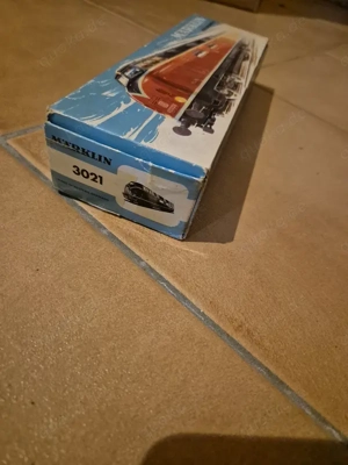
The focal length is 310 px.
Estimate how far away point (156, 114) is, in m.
0.212
